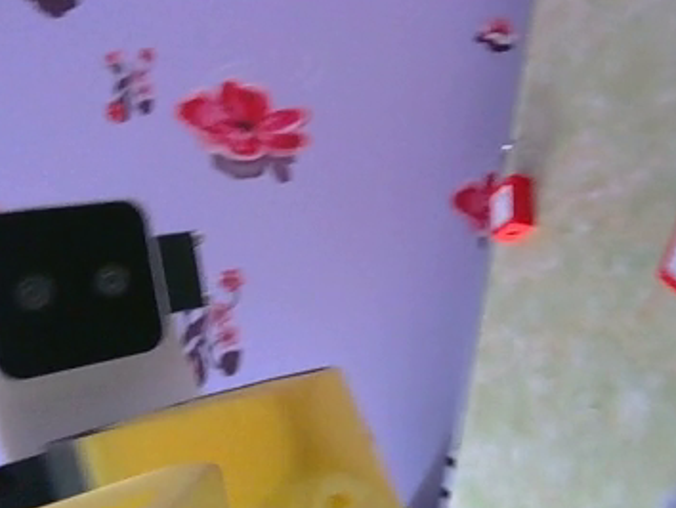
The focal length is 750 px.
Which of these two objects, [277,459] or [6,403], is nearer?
[277,459]

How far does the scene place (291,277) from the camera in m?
0.714

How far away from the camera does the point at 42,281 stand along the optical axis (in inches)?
7.61

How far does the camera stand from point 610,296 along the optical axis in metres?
0.477

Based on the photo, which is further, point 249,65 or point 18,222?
point 249,65

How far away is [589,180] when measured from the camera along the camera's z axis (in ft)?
1.712

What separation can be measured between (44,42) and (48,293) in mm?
523

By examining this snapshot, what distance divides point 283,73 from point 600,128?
1.022ft

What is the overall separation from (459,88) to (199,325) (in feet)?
1.117

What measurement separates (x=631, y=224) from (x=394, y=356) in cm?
32.9

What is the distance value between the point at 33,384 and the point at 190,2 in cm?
55.1

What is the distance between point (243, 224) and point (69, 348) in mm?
509

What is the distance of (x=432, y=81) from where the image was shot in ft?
2.413

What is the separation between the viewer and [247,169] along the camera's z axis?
698 mm

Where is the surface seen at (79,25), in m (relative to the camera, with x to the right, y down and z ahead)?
(-0.219, -0.195, 0.655)

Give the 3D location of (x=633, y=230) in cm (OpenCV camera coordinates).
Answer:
(19.2, -1.5, 46.4)

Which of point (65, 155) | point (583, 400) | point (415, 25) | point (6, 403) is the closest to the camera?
point (6, 403)

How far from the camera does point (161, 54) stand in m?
0.673

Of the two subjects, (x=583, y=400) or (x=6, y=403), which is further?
(x=583, y=400)

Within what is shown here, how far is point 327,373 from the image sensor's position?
142mm

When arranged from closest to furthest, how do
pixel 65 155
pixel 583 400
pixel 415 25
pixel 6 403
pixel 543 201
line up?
pixel 6 403 < pixel 583 400 < pixel 543 201 < pixel 65 155 < pixel 415 25

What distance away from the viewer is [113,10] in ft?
2.168

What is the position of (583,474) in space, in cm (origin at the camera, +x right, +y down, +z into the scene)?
(16.0, 14.4, 47.7)
